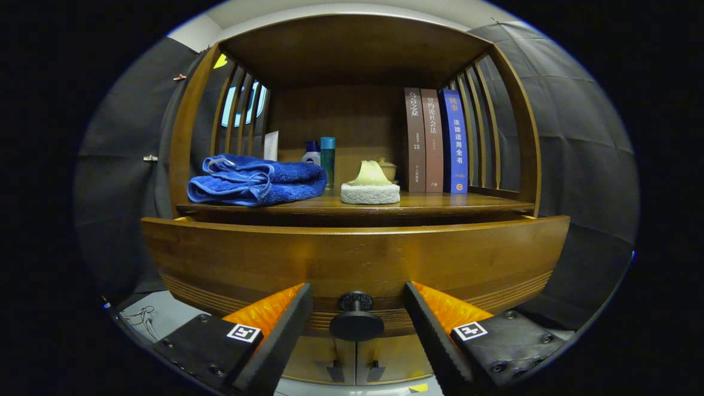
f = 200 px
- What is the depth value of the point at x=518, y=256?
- Looks like 13.0 cm.
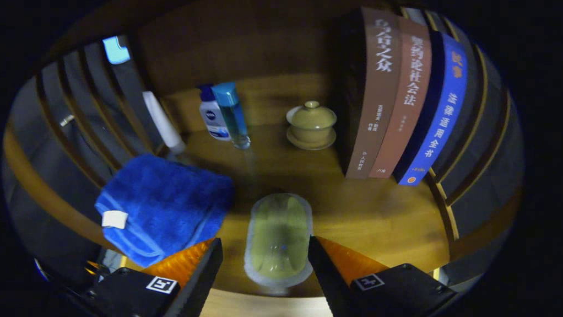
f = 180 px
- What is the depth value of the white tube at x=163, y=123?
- Looks like 28.6 cm.
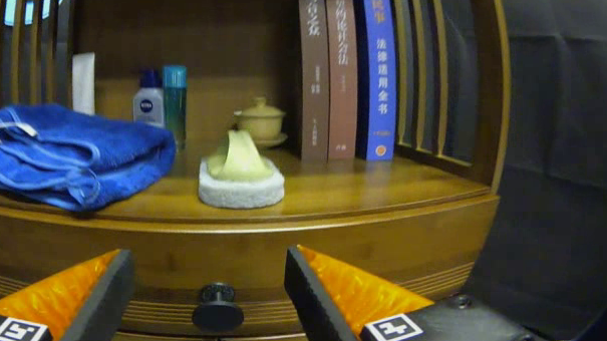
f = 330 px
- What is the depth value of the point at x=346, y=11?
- Looks like 39.0 cm.
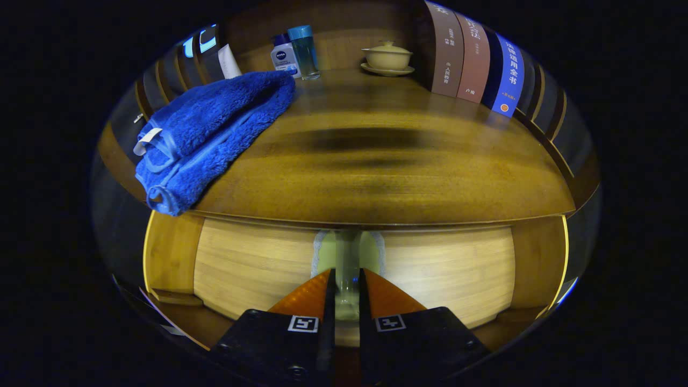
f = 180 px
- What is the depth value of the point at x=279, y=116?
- Looks like 15.2 cm.
